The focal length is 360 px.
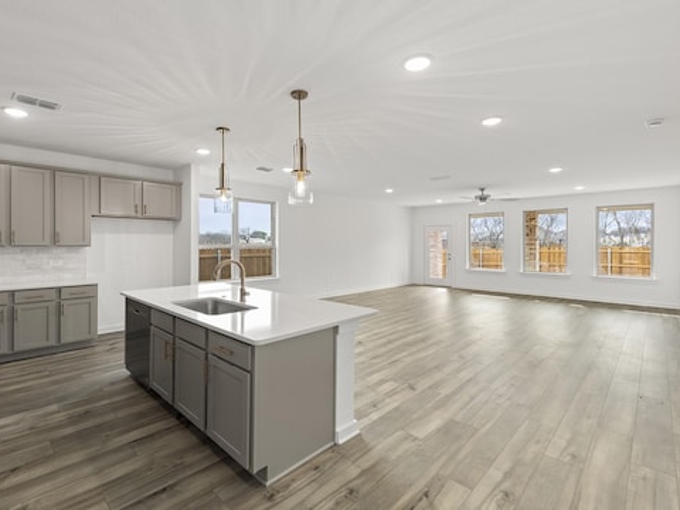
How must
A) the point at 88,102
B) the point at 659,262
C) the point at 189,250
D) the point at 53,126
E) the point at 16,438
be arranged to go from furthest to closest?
the point at 659,262 → the point at 189,250 → the point at 53,126 → the point at 88,102 → the point at 16,438

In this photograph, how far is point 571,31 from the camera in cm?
213

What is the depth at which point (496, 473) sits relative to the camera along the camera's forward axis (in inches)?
89.9

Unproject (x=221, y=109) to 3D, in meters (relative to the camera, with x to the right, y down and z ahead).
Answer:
(-1.04, -1.27, 3.06)

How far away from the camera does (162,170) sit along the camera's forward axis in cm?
538

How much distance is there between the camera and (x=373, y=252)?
1011 centimetres

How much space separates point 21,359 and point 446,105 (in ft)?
16.9

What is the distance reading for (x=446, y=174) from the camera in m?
6.25

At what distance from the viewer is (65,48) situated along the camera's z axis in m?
2.01

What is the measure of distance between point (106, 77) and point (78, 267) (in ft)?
10.7

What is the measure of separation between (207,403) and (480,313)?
5994 mm

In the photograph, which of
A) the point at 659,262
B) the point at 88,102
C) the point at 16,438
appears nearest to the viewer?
the point at 16,438

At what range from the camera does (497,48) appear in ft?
7.41

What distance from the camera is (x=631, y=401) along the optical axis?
3431mm

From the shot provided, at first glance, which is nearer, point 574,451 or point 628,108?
point 574,451

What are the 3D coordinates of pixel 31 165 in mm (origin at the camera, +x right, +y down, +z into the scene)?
(-3680, -1074, 3947)

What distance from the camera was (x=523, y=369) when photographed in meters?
4.14

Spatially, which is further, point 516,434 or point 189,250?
point 189,250

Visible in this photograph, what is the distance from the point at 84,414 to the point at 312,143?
342 centimetres

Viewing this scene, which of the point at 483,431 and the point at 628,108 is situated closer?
the point at 483,431

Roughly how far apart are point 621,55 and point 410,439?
9.22ft

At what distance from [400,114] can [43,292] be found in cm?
435

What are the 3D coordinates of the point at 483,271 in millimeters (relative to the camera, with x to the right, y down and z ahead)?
(3815, 441, 10287)
